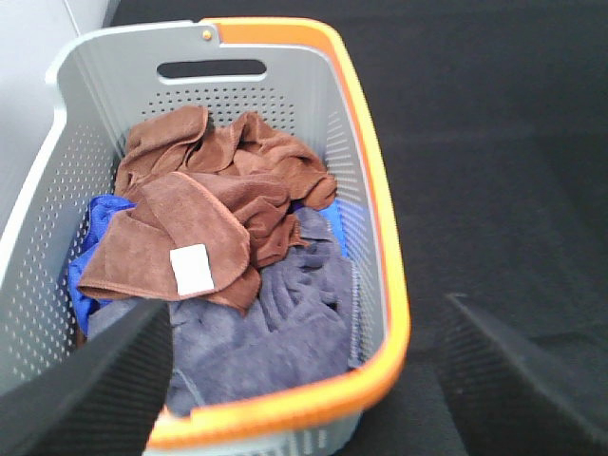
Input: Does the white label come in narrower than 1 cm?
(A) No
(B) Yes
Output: A
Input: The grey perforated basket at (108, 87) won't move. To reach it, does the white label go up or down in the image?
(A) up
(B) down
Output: A
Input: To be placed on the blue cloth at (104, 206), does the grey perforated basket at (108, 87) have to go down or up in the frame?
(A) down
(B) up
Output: A
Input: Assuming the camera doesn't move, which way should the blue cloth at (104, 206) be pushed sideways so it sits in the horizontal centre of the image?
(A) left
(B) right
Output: B
